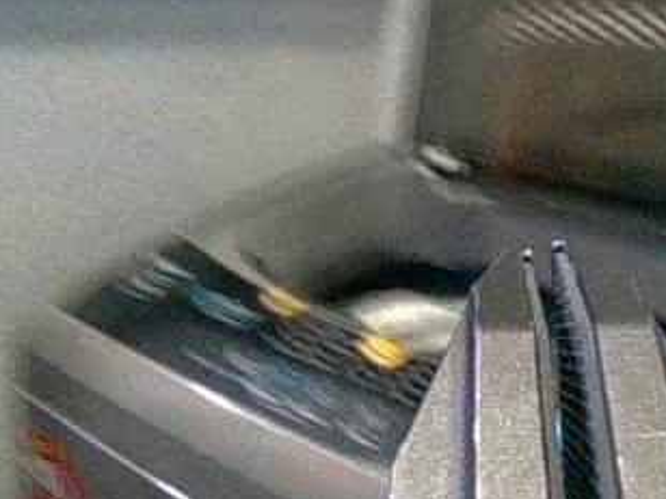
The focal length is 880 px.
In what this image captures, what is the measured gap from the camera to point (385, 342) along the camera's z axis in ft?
1.676

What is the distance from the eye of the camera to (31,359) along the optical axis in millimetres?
565

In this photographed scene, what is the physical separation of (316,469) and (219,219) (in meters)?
0.293

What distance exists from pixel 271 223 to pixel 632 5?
0.334 meters

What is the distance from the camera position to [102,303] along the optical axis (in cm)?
56.0

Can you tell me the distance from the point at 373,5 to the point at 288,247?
0.370 metres

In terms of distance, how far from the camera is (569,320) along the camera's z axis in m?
0.089

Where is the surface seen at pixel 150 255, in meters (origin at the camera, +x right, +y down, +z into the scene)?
(-0.120, 0.003, 0.604)

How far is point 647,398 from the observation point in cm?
7.7

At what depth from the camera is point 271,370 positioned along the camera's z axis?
0.497 m

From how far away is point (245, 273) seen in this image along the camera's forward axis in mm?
639

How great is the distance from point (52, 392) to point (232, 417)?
0.138 meters

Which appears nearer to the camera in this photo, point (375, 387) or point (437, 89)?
point (375, 387)

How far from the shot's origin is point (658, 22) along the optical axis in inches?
25.43

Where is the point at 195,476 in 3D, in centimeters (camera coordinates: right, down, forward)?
(-6.7, 11.2, 46.1)

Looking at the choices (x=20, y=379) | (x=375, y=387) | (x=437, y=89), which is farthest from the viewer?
(x=437, y=89)

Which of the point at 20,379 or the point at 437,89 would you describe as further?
the point at 437,89

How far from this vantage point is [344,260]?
2.449ft

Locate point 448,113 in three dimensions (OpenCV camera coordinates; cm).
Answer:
(10.7, -12.6, 79.6)

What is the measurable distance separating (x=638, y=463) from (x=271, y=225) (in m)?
0.625

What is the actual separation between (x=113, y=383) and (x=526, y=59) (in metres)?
0.429

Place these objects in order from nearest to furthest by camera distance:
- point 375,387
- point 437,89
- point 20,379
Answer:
point 375,387 < point 20,379 < point 437,89

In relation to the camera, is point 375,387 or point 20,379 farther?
point 20,379
